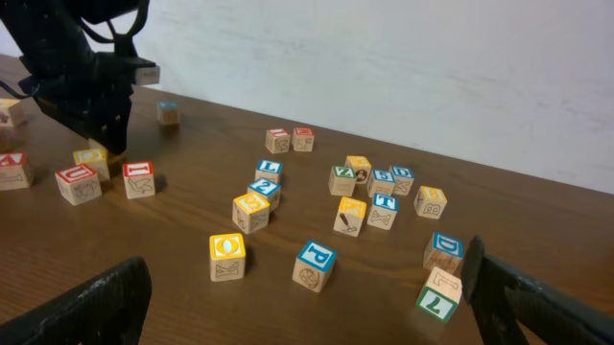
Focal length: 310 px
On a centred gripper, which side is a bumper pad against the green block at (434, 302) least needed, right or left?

Left

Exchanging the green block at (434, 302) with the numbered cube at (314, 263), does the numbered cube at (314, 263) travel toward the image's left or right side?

Right

